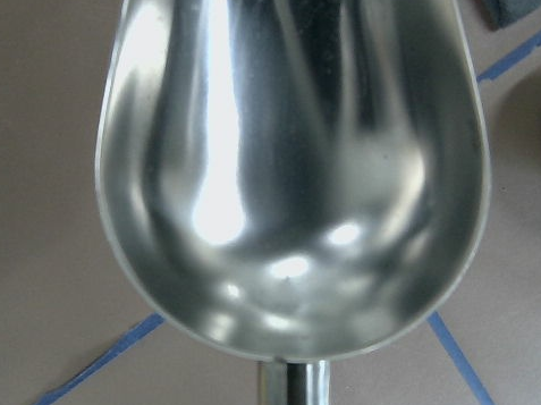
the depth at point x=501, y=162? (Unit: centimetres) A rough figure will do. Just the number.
41
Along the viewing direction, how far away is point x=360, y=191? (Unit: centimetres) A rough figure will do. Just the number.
13
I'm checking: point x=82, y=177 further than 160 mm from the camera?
yes
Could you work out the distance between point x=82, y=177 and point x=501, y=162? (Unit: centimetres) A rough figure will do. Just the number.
31
